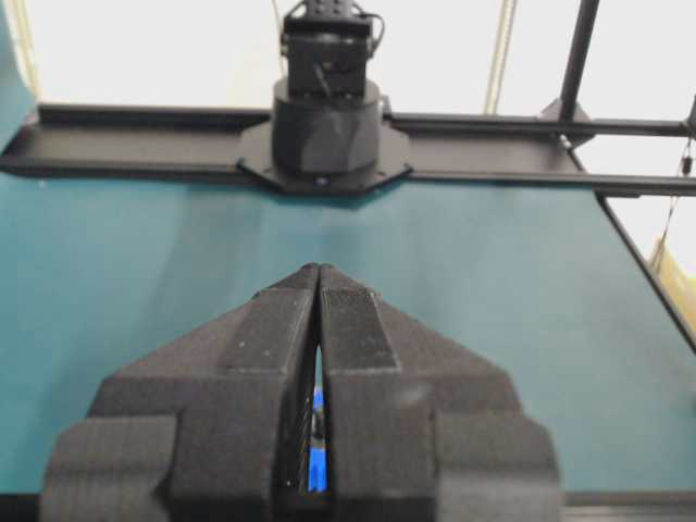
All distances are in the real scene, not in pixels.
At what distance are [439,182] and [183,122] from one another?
0.372 m

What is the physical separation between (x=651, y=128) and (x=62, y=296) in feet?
2.627

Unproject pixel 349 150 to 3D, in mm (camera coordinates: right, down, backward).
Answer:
(16, -119, -775)

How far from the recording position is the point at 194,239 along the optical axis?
710 millimetres

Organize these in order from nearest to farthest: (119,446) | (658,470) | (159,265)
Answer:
(119,446) → (658,470) → (159,265)

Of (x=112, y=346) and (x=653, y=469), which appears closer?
(x=653, y=469)

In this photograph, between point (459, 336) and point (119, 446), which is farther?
point (459, 336)

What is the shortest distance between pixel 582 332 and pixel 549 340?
3.4 cm

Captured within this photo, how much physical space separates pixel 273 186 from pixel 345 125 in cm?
10.7

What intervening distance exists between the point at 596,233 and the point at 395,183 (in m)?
0.231

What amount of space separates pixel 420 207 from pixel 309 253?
156 millimetres

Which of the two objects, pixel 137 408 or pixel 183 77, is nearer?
pixel 137 408

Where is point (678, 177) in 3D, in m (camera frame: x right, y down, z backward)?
(0.415, -0.096, -0.834)

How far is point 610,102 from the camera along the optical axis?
146.1 centimetres

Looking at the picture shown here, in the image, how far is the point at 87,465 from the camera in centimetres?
7.3

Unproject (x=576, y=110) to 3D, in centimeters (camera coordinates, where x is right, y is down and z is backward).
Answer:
(35.5, -21.5, -101.3)

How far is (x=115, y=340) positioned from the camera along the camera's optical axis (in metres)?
0.575

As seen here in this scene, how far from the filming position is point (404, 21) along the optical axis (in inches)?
55.35

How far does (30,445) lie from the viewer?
481 millimetres

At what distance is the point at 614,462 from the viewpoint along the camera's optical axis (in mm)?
478

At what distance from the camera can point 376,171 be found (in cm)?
80.6

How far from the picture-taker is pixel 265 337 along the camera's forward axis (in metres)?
0.102

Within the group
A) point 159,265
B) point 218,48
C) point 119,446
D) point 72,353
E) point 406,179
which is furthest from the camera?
point 218,48
